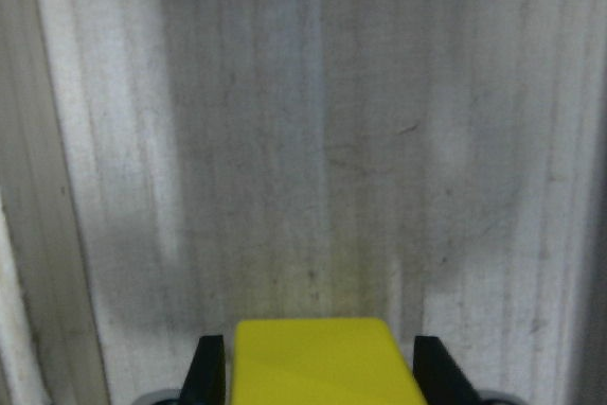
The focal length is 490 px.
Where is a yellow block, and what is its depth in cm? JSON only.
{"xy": [325, 387], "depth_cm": 12.8}
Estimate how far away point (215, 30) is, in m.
0.138
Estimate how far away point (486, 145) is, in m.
0.150
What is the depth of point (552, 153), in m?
0.151
